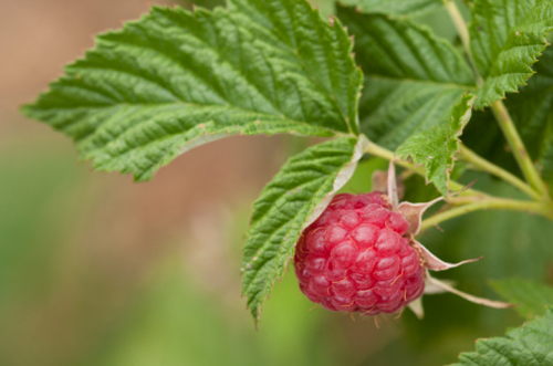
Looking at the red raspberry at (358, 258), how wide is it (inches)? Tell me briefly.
Something like 0.7 inches.
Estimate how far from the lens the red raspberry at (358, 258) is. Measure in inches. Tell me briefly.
Close to 4.9 inches.
